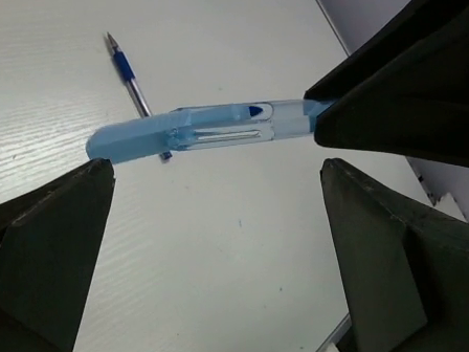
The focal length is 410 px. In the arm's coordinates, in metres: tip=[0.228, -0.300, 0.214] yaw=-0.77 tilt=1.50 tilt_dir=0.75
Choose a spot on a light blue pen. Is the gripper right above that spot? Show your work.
Light blue pen: pixel (193, 128)
Where the gripper would land: (57, 275)
Offset right in the image: about -0.002 m
Offset up in the image: about 0.023 m
Image right, in the arm's axes = (cos(yaw), sin(yaw)) = (cos(-0.77), sin(-0.77)) = (0.718, -0.696)
Image up, in the arm's axes = (-sin(yaw), cos(yaw)) = (0.696, 0.718)
Move = offset right * image right + offset up * image up = -0.002 * (0.718, -0.696) + 0.023 * (0.696, 0.718) = (0.015, 0.018) m
Target = tip + move = (0.228, -0.300) + (0.015, 0.018) = (0.243, -0.282) m
Length of the move = sqrt(0.015^2 + 0.018^2) = 0.023 m
Lined up (within 0.02 m)? 0.023 >= 0.02, so no
